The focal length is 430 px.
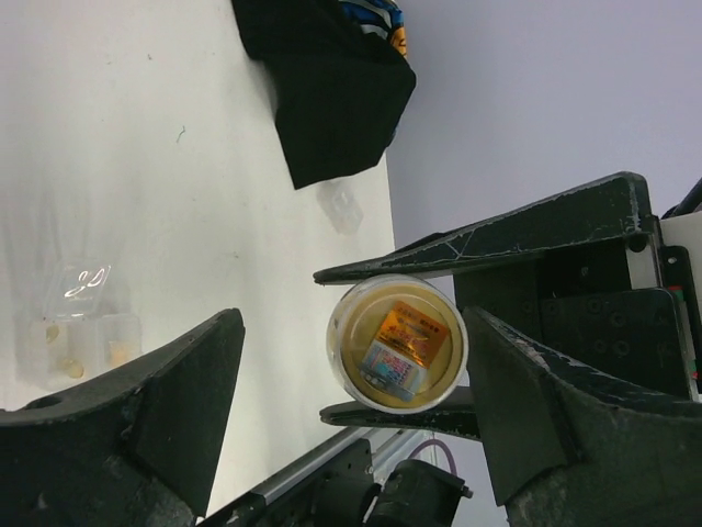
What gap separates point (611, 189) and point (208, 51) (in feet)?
1.182

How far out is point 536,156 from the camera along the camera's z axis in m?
0.608

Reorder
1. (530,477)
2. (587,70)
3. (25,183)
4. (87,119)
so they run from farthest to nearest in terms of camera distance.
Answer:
(587,70) → (87,119) → (25,183) → (530,477)

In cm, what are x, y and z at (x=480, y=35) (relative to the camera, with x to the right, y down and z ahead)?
(18.5, -34.1, 63.8)

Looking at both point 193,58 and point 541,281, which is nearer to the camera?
point 541,281

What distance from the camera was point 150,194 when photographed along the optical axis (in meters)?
0.317

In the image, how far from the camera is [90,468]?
63 millimetres

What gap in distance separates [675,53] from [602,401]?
0.632 metres

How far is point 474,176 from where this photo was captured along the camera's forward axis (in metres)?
0.656

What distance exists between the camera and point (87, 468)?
62 millimetres

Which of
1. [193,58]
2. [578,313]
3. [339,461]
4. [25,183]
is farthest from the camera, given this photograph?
[339,461]

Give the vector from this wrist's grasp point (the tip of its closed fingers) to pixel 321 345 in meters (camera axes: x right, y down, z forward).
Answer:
(-0.037, 0.073, 0.328)

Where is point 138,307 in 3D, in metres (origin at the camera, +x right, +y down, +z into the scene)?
(-0.155, 0.032, 0.302)

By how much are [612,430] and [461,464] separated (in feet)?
2.315

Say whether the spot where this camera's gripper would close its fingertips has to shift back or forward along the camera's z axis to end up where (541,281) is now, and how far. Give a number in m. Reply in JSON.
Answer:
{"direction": "forward", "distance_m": 0.027}

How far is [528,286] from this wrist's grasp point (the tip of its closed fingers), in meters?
0.079

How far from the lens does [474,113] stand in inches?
25.62

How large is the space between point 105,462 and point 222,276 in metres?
0.310

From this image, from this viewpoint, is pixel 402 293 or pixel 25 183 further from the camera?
pixel 25 183

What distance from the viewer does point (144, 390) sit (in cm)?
8.2

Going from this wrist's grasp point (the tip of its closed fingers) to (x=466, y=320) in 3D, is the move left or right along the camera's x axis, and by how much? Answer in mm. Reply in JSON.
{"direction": "right", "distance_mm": 38}

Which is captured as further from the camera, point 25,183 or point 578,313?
point 25,183

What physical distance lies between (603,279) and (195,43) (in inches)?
14.41

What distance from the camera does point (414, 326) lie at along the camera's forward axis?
0.125 meters

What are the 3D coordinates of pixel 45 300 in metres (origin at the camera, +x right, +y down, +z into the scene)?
(-0.186, 0.022, 0.252)

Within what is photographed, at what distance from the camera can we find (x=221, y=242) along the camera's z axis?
370mm

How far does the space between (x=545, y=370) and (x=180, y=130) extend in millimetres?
338
